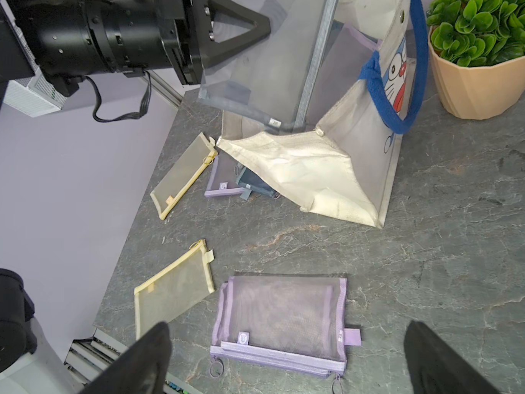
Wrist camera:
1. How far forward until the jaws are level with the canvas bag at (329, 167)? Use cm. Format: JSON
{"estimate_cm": 22.8}
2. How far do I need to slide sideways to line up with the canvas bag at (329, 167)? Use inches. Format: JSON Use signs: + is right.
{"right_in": 1.9}
